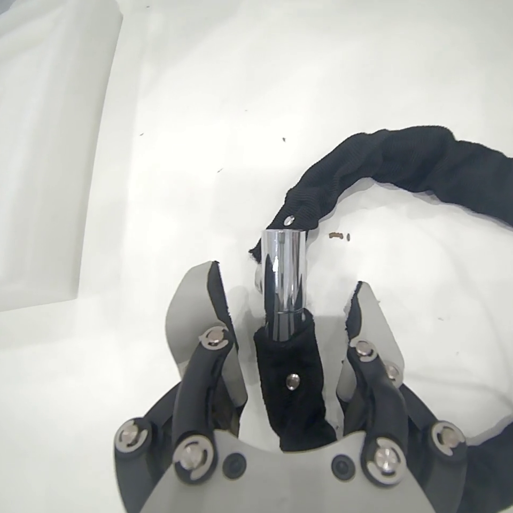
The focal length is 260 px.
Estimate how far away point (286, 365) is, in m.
0.109
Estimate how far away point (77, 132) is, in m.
0.181
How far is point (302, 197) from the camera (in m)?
0.131
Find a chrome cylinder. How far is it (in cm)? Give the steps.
Position in the image: (282, 247)
Endpoints: (283, 229), (283, 341)
Span in the image = 341 - 229 = 112 px
Actual span ≈ 4.8 cm
Depth = focal length * actual span / span in the image = 260 * 4.8 / 112 = 11.1 cm
